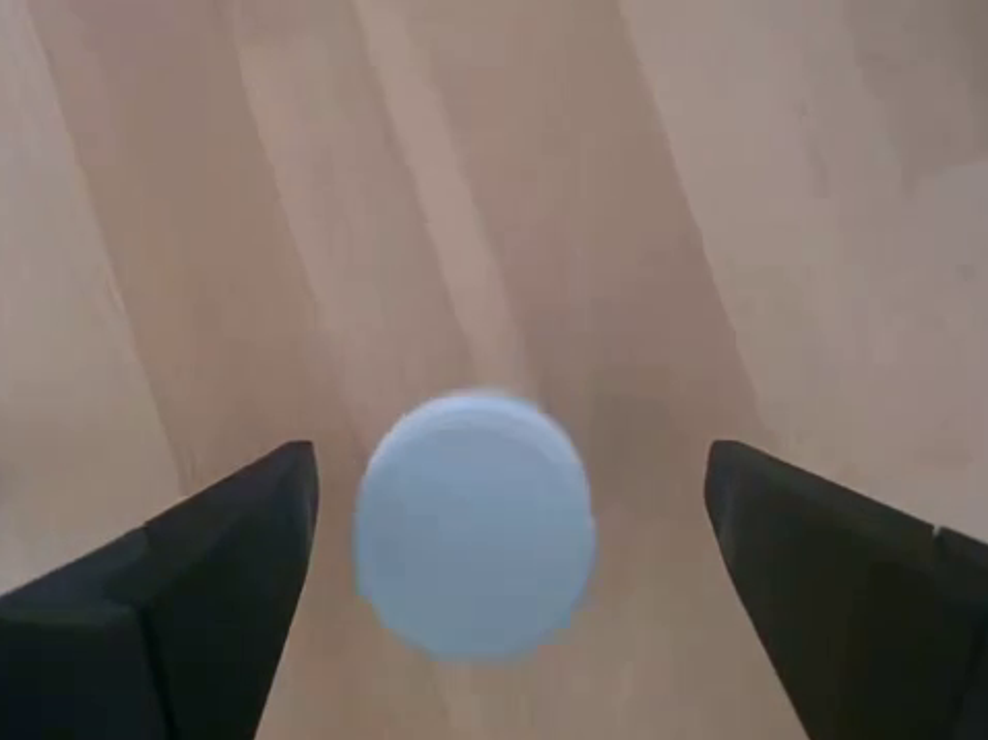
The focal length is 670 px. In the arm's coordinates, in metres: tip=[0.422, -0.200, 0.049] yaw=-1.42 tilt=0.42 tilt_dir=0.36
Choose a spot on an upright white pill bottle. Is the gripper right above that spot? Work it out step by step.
Upright white pill bottle: pixel (472, 526)
Spot straight below the gripper: (500, 483)
Gap right in the picture ~ -0.004 m
Gap up in the picture ~ -0.004 m
Picture right, in the arm's axes = (cos(yaw), sin(yaw)) = (cos(-1.42), sin(-1.42)) = (0.150, -0.989)
Picture up, in the arm's axes = (-sin(yaw), cos(yaw)) = (0.989, 0.150)
Move = gap right * picture right + gap up * picture up = -0.004 * (0.150, -0.989) + (-0.004) * (0.989, 0.150) = (-0.005, 0.003) m
New position = tip + move = (0.422, -0.200) + (-0.005, 0.003) = (0.417, -0.197) m
Distance to move = sqrt((-0.005)**2 + 0.003**2) = 0.006 m
Lined up (within 0.02 m)? 0.006 < 0.02, so yes
